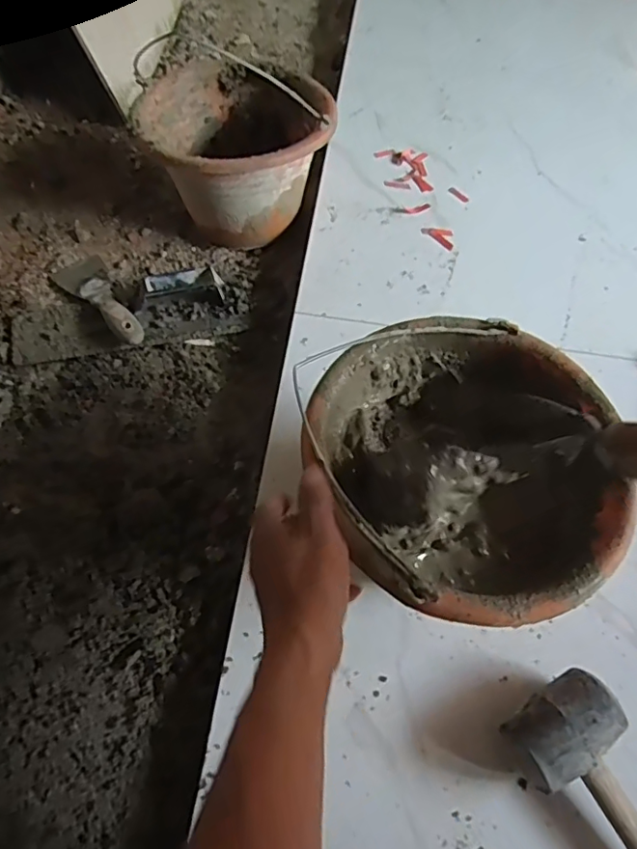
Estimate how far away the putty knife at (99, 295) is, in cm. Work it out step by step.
Edge pixels: (60, 269), (143, 341)
Actual size across the view ≈ 14.3 cm
Size in the image = sqrt((143 - 60)^2 + (341 - 269)^2) = 110 px
Focal length ≈ 550 px
Distance = focal length * actual size / size in the image = 550 * 14.3 / 110 = 71.5 cm
